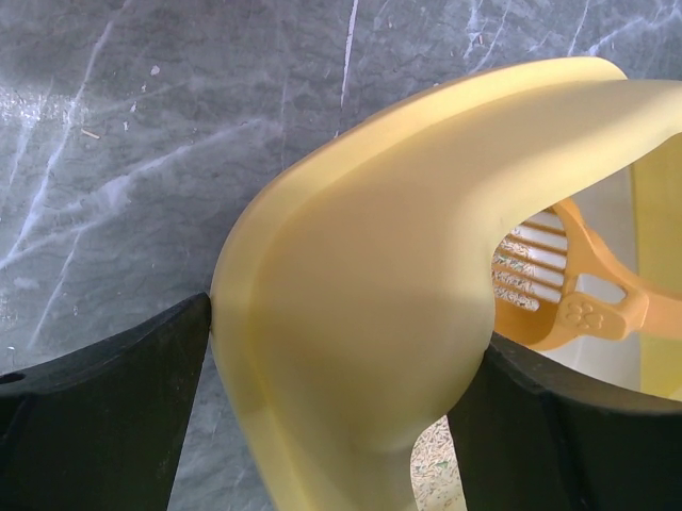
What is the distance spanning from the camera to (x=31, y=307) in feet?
0.616

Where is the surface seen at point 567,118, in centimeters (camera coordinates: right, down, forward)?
(7.9, -4.9, 14.4)

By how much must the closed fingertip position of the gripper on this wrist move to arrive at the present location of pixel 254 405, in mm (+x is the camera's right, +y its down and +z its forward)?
(-26, 37, 6)

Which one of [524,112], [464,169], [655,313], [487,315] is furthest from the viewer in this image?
[655,313]

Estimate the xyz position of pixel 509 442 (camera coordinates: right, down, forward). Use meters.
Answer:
(0.034, 0.037, 0.083)

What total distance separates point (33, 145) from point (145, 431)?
147 mm

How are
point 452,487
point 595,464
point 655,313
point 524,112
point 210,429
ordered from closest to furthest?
1. point 595,464
2. point 524,112
3. point 655,313
4. point 210,429
5. point 452,487

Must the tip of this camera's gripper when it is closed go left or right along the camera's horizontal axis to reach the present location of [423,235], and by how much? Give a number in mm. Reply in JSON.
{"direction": "right", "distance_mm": 29}

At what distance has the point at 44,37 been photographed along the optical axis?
17.3 cm

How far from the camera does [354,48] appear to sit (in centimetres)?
24.3

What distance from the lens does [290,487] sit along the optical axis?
0.557 ft

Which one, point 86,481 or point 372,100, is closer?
point 86,481

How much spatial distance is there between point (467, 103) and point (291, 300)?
110mm

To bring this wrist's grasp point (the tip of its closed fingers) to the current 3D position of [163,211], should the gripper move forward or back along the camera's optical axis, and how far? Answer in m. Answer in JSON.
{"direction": "forward", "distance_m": 0.059}

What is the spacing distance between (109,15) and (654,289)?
0.267m

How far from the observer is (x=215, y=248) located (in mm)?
224

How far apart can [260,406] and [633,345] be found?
0.305 meters

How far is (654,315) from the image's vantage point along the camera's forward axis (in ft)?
0.578

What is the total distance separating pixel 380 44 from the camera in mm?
250

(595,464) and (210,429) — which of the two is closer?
(595,464)

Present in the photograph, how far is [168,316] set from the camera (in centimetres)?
12.0

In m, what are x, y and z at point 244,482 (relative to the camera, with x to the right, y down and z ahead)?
(-0.059, 0.141, 0.259)

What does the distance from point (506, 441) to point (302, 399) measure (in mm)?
66

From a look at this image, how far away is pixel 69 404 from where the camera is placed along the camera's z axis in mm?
72

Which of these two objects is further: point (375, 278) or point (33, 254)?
point (33, 254)

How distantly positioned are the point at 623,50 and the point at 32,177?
459 millimetres

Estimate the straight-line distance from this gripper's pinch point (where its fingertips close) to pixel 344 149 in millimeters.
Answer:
58
